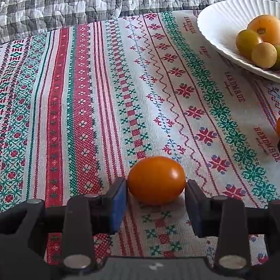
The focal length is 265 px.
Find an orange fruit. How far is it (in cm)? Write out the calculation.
Pixel: (157, 180)
Edges: (156, 156), (156, 205)
Apparent size = 205 - 156 = 49 px
Real size ≈ 2.9 cm
Depth = focal length · real size / apparent size = 265 · 2.9 / 49 = 15.7 cm
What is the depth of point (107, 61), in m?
0.29
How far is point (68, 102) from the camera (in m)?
0.23
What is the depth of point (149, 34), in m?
0.33
